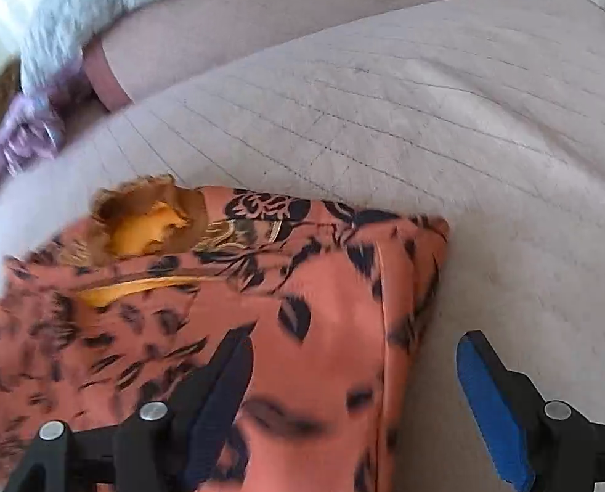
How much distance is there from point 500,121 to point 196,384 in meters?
0.265

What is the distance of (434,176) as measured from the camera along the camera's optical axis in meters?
0.241

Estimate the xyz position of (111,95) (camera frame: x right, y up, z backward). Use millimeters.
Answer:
(-351, 264, -589)

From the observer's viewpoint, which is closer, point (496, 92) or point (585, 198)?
point (585, 198)

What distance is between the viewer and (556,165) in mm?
204

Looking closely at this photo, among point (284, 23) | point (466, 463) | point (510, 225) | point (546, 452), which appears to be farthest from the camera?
point (284, 23)

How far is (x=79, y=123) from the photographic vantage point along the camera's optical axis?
623mm

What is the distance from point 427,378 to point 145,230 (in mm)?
269

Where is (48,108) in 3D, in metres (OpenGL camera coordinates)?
(-0.487, 0.248, -0.570)

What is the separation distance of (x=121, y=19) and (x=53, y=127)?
0.817 ft

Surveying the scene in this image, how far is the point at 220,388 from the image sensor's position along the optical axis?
0.286 ft

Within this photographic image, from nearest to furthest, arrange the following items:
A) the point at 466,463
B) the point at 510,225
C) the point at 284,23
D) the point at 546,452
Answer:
the point at 546,452
the point at 466,463
the point at 510,225
the point at 284,23

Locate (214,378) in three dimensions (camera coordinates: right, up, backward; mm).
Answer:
(-22, -32, -88)

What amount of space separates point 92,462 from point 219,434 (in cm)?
3.1

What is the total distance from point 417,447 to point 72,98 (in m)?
0.773

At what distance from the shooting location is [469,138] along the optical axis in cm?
24.7

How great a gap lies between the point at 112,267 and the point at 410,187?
0.256 m

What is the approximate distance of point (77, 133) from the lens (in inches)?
24.35

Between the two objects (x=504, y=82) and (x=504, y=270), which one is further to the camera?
(x=504, y=82)

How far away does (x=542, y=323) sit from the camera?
157 millimetres

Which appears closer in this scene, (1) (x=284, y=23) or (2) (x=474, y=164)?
(2) (x=474, y=164)

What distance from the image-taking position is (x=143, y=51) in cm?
53.5

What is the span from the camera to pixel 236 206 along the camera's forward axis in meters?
0.287
